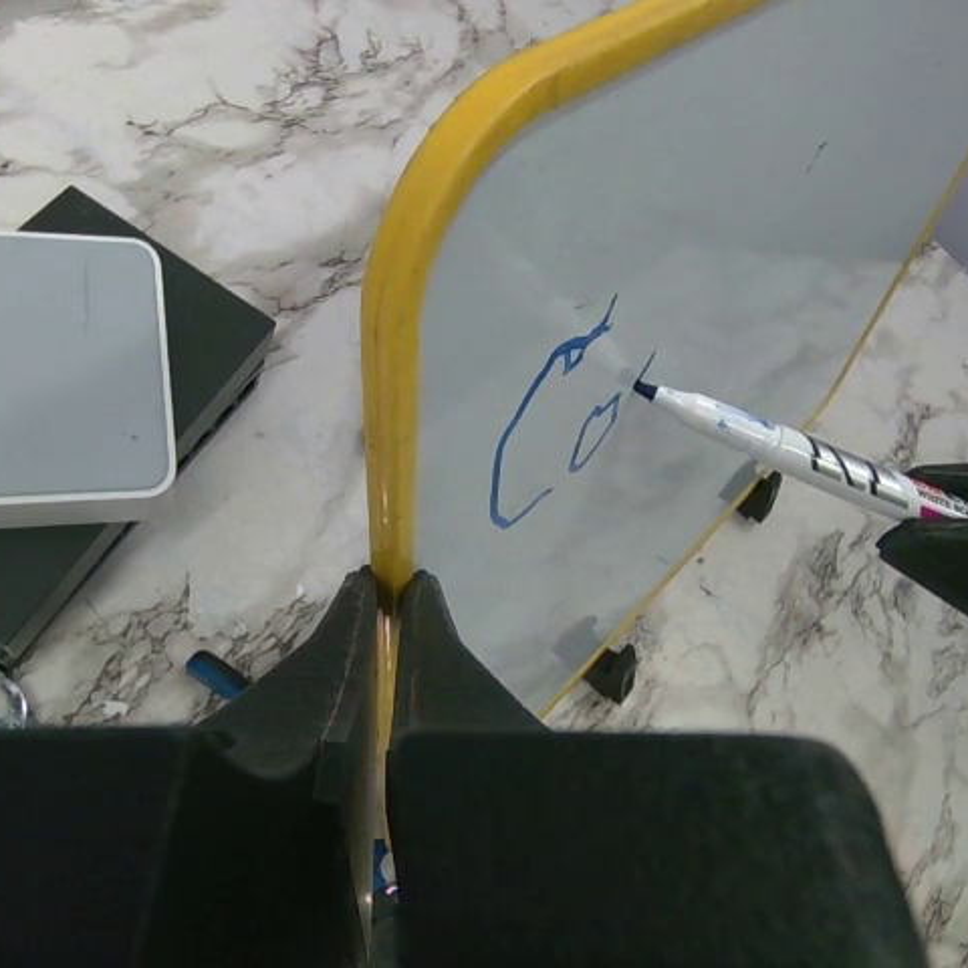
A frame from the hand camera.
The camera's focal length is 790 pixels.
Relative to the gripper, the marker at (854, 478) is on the right.
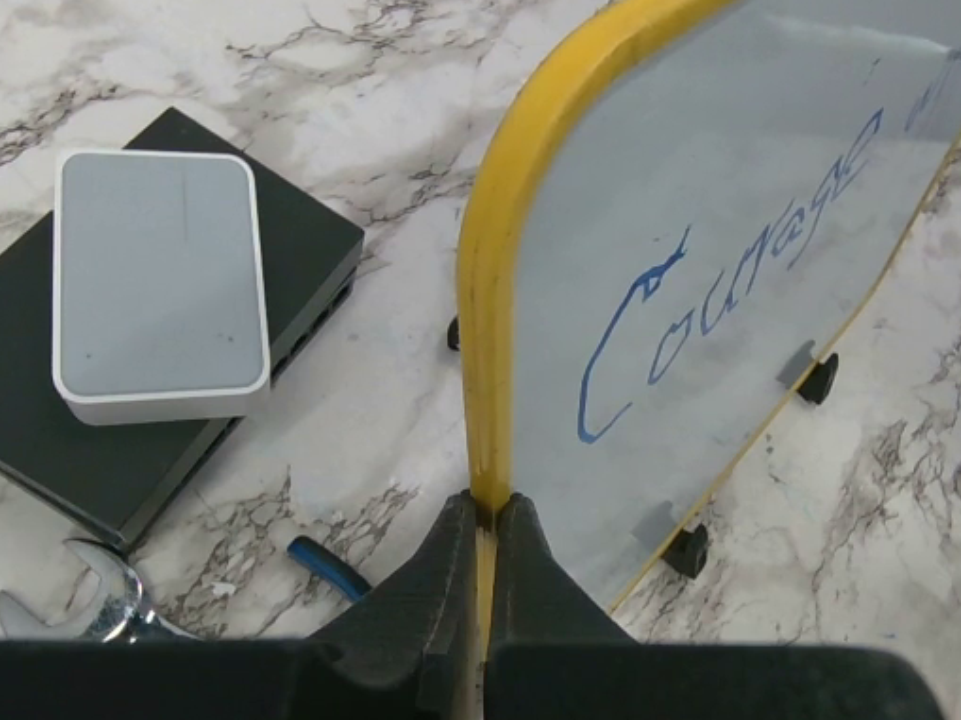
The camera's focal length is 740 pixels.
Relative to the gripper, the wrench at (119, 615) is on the left.
